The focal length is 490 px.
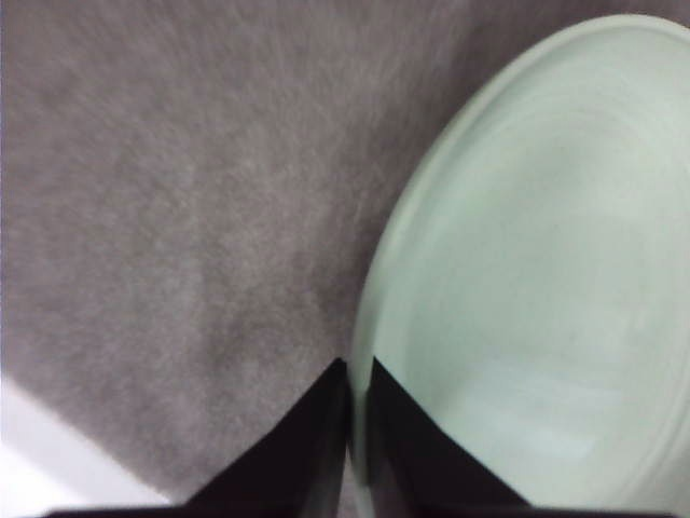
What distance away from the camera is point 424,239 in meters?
0.136

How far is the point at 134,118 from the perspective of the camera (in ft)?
0.554

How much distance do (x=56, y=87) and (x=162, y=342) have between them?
0.307 ft

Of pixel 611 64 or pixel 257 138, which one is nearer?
pixel 611 64

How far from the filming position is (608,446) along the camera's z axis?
0.186m

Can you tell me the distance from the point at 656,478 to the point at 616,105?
0.474 ft

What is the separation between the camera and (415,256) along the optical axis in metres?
0.135

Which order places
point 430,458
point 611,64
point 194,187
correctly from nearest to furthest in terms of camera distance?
point 430,458, point 611,64, point 194,187

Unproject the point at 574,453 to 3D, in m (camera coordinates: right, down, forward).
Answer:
(0.080, 0.072, 0.180)

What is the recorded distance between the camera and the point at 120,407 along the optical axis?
0.178m

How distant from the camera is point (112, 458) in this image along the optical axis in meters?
0.179

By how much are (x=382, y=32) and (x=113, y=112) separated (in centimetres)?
9.8

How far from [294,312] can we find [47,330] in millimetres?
85

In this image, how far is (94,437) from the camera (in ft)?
0.581

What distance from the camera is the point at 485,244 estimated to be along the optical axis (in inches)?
5.99

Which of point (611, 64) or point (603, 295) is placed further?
point (603, 295)

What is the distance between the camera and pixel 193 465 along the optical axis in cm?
18.5

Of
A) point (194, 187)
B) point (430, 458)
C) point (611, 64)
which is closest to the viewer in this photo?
point (430, 458)

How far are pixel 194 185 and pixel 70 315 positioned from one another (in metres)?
0.063

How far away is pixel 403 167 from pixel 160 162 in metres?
0.088

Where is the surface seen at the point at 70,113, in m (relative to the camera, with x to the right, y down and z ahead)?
(-0.096, -0.048, 0.165)

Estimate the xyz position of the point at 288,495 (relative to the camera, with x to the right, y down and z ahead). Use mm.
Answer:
(-9, 34, 69)
